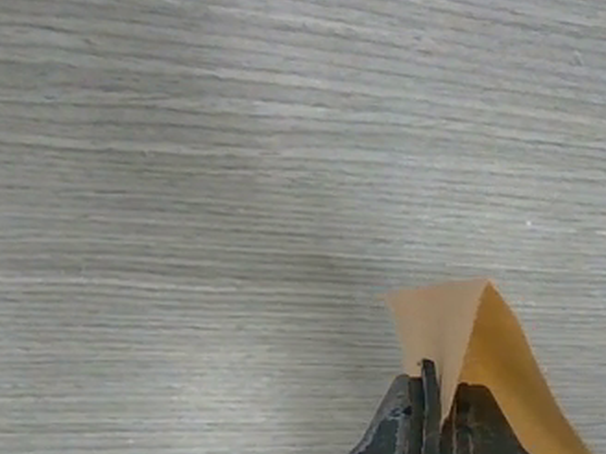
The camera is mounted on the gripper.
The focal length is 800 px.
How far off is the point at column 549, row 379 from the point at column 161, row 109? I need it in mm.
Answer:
146
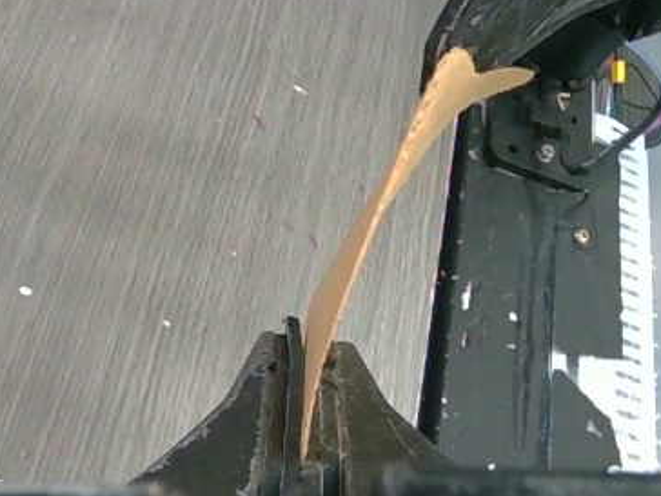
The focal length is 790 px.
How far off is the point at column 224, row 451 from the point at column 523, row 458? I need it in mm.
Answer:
331
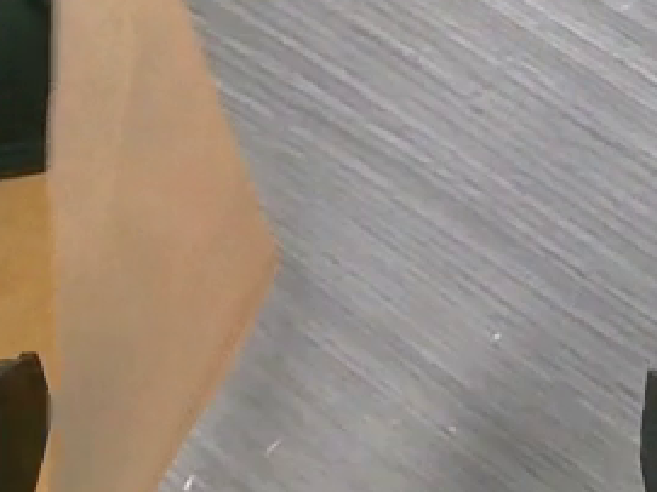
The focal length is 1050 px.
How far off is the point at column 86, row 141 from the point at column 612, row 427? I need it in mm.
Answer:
159
